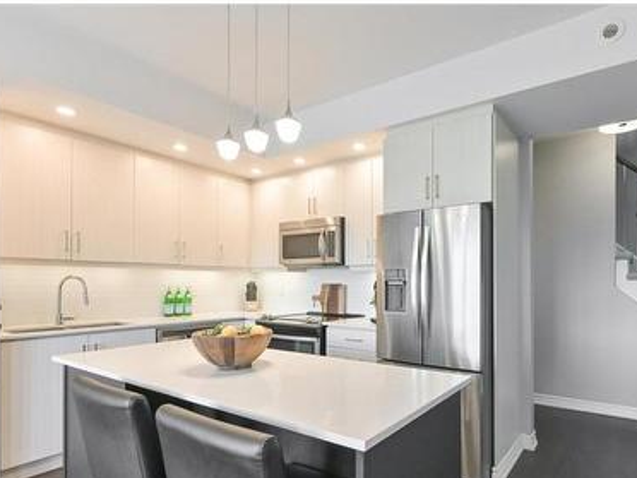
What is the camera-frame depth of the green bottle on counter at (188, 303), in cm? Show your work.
Edges: (188, 288), (187, 315)
Physical size across the line of sight ≈ 27.2 cm
Size in the image = √((188 − 187)² + (315 − 288)²) = 27 px
Focal length ≈ 400 px
Depth = focal length × physical size ÷ size in the image = 400 × 27.2 ÷ 27 = 403.0 cm
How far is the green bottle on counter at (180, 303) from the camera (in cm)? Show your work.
Edges: (179, 288), (179, 315)
Physical size across the line of sight ≈ 25.8 cm
Size in the image = 315 − 288 = 27 px
Depth = focal length × physical size ÷ size in the image = 400 × 25.8 ÷ 27 = 382.2 cm
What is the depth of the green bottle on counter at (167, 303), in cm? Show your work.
Edges: (167, 286), (167, 316)
Physical size across the line of sight ≈ 29.0 cm
Size in the image = 316 − 286 = 30 px
Depth = focal length × physical size ÷ size in the image = 400 × 29.0 ÷ 30 = 386.7 cm
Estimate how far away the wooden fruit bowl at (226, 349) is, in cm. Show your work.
Edges: (191, 340), (271, 338)
Physical size across the line of sight ≈ 30.3 cm
Size in the image = √((271 − 191)² + (340 − 338)²) = 80 px
Depth = focal length × physical size ÷ size in the image = 400 × 30.3 ÷ 80 = 151.5 cm
